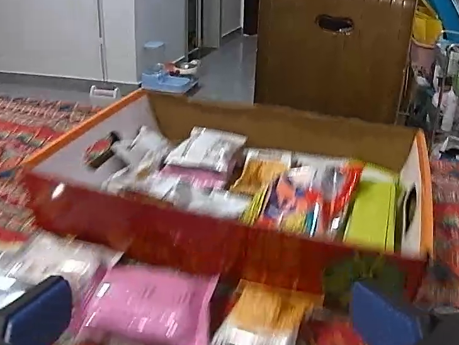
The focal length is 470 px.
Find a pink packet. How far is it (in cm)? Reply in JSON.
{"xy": [150, 304], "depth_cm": 30.7}
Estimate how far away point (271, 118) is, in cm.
51.3
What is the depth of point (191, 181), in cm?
45.9
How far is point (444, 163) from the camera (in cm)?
54.5
